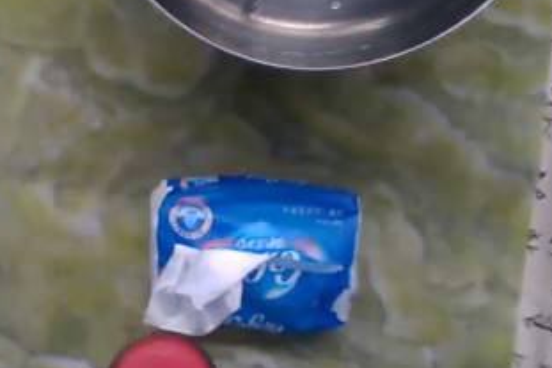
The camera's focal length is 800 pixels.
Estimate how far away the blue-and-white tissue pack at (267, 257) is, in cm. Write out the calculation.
Physical size ≈ 14.2 cm
Opposite edges: (150, 252), (356, 262)
Apparent size = √((356 - 150)² + (262 - 252)²) = 206 px
Distance from the camera = focal length · physical size / apparent size = 800 · 14.2 / 206 = 55.1 cm
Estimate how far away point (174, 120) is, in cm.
59.0
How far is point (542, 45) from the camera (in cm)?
57.0
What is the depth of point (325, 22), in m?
0.536
